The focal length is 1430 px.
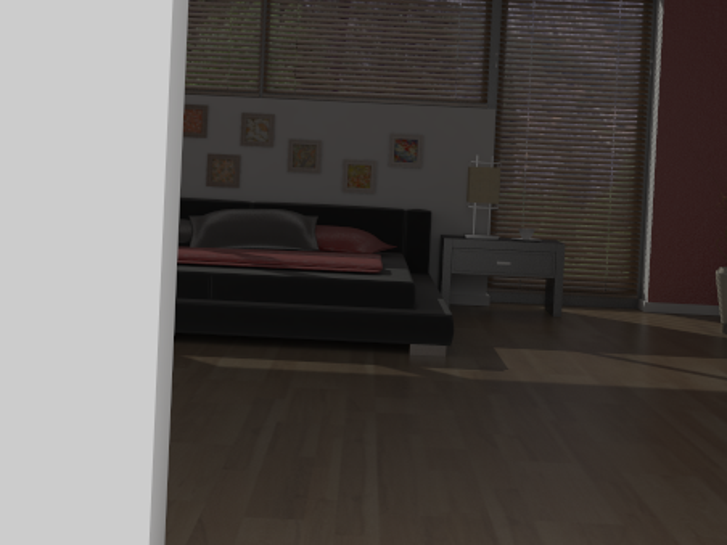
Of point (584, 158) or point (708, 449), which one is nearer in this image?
point (708, 449)

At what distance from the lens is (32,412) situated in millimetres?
2413

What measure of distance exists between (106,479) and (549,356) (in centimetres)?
426

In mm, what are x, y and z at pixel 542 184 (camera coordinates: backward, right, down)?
(-9006, 1132, -560)

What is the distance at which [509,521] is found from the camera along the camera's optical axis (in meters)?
3.41

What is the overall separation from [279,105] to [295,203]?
2.03ft

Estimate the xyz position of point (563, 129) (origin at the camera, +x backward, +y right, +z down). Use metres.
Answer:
(-8.98, 1.26, -0.90)

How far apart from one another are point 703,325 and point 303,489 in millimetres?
5016

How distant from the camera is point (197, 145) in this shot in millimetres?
8656

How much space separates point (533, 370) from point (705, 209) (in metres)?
3.21

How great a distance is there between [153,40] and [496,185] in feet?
20.1

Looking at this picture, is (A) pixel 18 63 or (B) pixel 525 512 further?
(B) pixel 525 512

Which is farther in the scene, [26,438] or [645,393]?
[645,393]

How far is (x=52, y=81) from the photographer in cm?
237

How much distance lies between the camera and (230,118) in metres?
8.65

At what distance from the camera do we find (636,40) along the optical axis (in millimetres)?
8871

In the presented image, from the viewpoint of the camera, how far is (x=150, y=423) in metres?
2.41

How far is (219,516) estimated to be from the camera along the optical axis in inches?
131

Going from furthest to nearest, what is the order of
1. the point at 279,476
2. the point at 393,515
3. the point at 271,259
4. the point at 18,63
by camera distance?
the point at 271,259, the point at 279,476, the point at 393,515, the point at 18,63

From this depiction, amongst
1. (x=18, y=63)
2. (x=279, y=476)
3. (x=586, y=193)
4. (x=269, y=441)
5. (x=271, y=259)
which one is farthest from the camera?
(x=586, y=193)

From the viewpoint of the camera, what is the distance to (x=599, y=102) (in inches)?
350

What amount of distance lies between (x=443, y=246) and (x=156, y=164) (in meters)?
5.98

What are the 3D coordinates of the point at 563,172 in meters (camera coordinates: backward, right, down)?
(-8.93, 1.25, -0.63)
